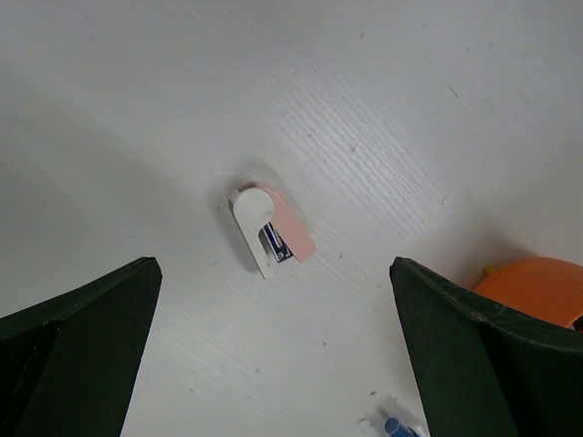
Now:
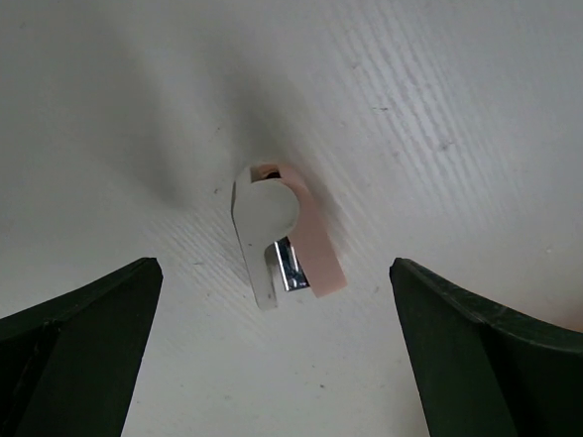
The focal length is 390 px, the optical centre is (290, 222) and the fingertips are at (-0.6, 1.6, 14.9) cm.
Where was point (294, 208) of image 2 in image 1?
[270, 202]
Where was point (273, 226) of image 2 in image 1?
[259, 216]
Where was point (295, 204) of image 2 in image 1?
[270, 200]
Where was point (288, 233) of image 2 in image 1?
[269, 219]
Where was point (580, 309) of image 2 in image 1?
[482, 240]
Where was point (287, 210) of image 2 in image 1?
[265, 205]
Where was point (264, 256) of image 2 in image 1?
[258, 238]
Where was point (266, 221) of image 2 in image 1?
[254, 214]
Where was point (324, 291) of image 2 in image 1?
[304, 258]
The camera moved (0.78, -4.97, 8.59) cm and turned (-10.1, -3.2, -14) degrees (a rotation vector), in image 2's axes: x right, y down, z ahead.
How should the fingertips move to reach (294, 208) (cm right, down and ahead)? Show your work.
In image 1: (270, 202)
Lens distortion: small
Corrected for the turn = (270, 202) rotated by (10.1, 3.2, 14) degrees = (305, 131)
Parallax in y = 131 - 208 = -77 px
Pixels from centre = 131 - 222 = -91 px
Depth = (focal length * move down - pixels from centre * move ahead) / parallax = (390 * (-4.97) - (-91) * 8.59) / (-77) = (-1938.3 - (-781.69)) / (-77) = -1156.61 / (-77) = 15.0 cm
Right of the camera = (x - centre x) * depth / focal length = (294 - 290) * 15.0 / 390 = 0.2 cm
Down from the camera = (y - centre y) * depth / focal length = (208 - 222) * 15.0 / 390 = -0.5 cm
Offset = (right, down, depth) - fingertips = (0.2, -0.5, 15.0) - (-0.6, 1.6, 14.9) = (0.8, -2.1, 0.1) cm
Between the fingers? no
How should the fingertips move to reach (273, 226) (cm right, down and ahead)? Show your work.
In image 1: (259, 216)
Lens distortion: small
Corrected for the turn = (259, 216) rotated by (10.1, 3.2, 14) degrees = (291, 142)
Parallax in y = 142 - 226 = -84 px
Pixels from centre = 142 - 222 = -80 px
Depth = (focal length * move down - pixels from centre * move ahead) / parallax = (390 * (-4.97) - (-80) * 8.59) / (-84) = (-1938.3 - (-687.2)) / (-84) = -1251.1 / (-84) = 14.9 cm
Right of the camera = (x - centre x) * depth / focal length = (273 - 290) * 14.9 / 390 = -0.6 cm
Down from the camera = (y - centre y) * depth / focal length = (226 - 222) * 14.9 / 390 = 0.2 cm
Offset = (right, down, depth) - fingertips = (-0.6, 0.2, 14.9) - (-0.6, 1.6, 14.9) = (0.0, -1.4, 0.0) cm
Between the fingers? maybe
